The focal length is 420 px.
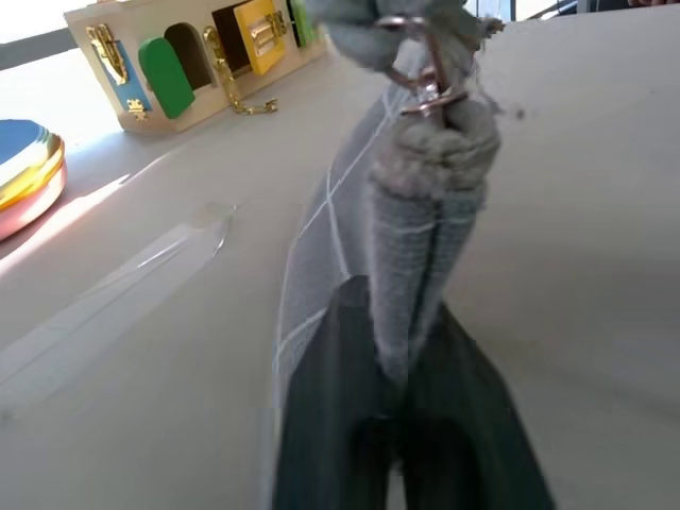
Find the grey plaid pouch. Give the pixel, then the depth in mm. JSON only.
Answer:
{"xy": [426, 201], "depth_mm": 59}

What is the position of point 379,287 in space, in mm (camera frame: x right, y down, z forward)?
(6, 4, 63)

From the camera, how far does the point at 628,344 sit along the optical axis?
0.450 ft

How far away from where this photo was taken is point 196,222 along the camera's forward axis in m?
0.28

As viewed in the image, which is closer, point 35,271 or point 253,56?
point 35,271

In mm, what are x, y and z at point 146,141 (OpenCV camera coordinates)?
(-215, -129, 460)

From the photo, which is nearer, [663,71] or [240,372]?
[240,372]

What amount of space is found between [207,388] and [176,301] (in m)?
0.07

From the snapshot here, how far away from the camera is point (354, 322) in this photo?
0.07m

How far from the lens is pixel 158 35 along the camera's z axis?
415mm

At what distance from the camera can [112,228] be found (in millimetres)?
301

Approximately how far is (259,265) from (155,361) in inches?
2.74

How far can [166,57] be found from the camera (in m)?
0.42

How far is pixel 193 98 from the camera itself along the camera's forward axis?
45.5cm

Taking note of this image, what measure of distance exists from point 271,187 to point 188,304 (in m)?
0.12

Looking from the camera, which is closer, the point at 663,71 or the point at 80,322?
the point at 80,322

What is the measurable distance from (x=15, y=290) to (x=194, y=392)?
178 mm

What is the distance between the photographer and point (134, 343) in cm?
19.4
